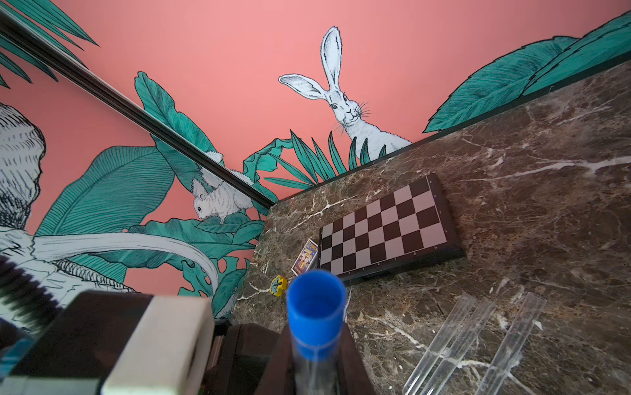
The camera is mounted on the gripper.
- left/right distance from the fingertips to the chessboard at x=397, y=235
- 147 millimeters right
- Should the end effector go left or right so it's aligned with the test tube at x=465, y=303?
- right
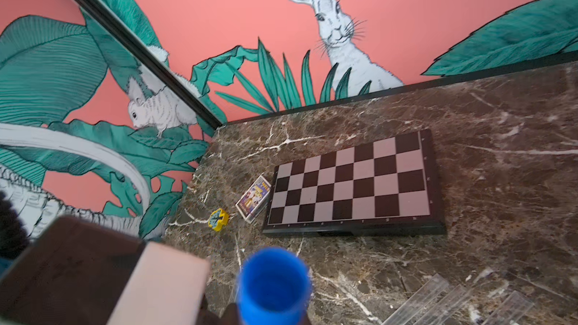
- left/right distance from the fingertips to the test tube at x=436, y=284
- 206 millimeters right
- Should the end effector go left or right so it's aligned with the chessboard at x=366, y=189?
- right
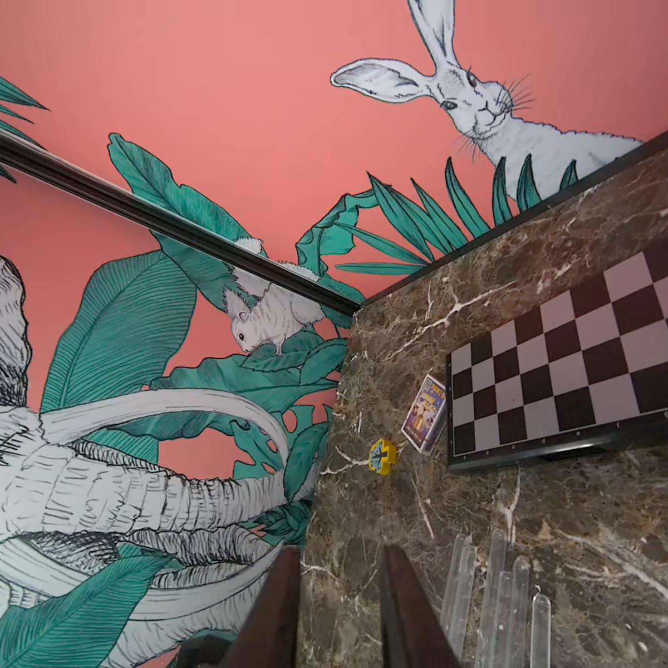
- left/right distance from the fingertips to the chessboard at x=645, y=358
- 237 millimeters right
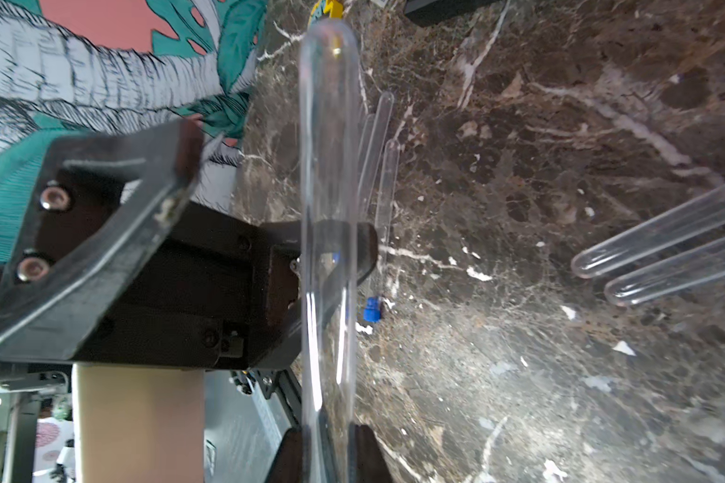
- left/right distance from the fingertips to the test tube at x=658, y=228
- 161 millimeters right
